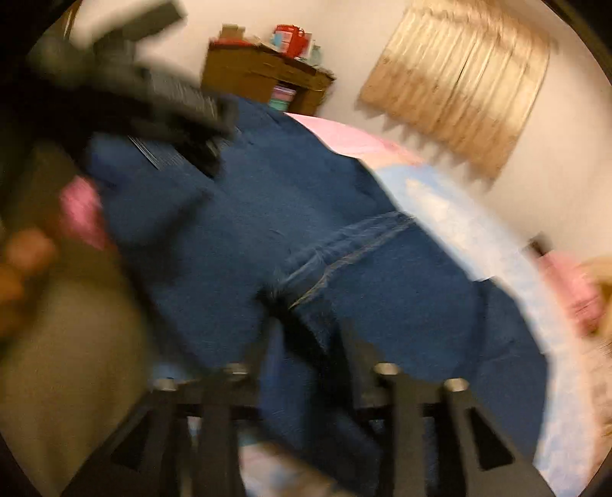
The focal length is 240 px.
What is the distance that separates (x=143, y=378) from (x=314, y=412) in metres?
0.08

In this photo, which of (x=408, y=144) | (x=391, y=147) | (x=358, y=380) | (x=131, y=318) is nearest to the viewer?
(x=358, y=380)

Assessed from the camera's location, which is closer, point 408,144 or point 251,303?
point 251,303

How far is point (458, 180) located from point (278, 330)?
235.7 centimetres

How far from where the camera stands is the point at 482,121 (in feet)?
4.43

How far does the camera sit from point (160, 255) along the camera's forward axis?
108mm

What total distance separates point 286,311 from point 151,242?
0.09 m

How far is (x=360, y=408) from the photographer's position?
0.183 feet

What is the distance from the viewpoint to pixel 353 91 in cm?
188.6

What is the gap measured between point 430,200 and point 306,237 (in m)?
0.38

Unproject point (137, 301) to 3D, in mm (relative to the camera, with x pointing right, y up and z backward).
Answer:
(-90, -20, -98)

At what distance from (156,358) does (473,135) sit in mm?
2380

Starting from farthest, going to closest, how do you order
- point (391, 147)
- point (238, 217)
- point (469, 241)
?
point (391, 147), point (469, 241), point (238, 217)

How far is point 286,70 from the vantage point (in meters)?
1.37

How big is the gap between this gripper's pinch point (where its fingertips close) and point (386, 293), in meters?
0.05

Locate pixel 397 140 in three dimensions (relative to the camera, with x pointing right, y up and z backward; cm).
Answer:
(86.0, 119.4, -193.3)

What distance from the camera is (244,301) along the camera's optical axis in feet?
0.35

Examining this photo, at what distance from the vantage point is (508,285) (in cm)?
32.2

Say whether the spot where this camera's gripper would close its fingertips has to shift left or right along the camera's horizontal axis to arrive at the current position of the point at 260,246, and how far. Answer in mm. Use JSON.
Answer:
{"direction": "left", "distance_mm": 28}

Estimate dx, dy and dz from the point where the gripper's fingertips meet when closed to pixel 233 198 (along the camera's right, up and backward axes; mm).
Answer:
(-53, 81, -22)

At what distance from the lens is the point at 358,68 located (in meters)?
1.72

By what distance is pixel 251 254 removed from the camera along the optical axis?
12.4 cm

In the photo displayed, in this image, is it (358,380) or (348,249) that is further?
(348,249)

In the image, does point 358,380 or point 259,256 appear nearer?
point 358,380

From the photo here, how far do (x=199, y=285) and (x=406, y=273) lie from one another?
13.3 cm

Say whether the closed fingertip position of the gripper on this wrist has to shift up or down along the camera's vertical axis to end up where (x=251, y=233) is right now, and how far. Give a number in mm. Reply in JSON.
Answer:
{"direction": "up", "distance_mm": 54}

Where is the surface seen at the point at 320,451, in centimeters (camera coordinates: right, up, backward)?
(0.5, -8.1, -7.7)
